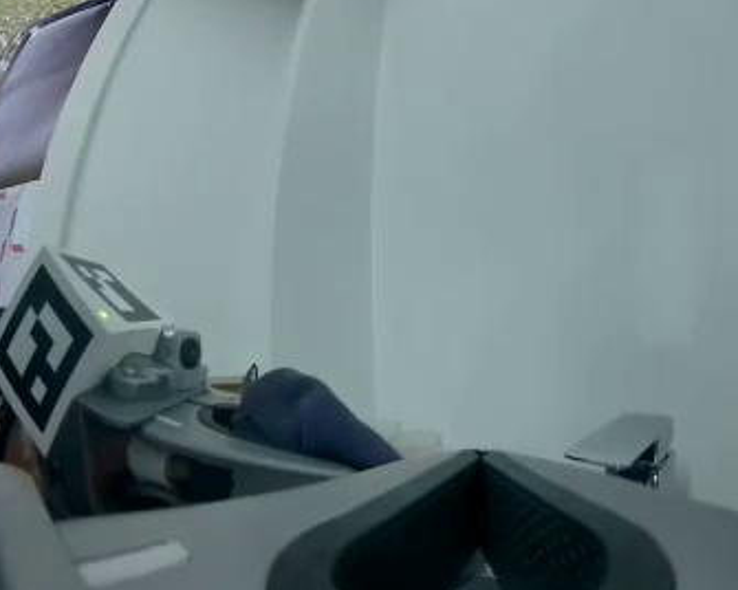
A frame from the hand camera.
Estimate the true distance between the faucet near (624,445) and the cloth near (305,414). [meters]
about 0.180 m
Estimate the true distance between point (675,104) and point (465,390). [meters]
about 0.406 m
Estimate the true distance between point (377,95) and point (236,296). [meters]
about 0.606 m
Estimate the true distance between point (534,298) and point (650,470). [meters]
about 0.216 m
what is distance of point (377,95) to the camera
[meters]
about 0.752 m
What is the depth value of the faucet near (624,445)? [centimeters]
about 14.6 cm
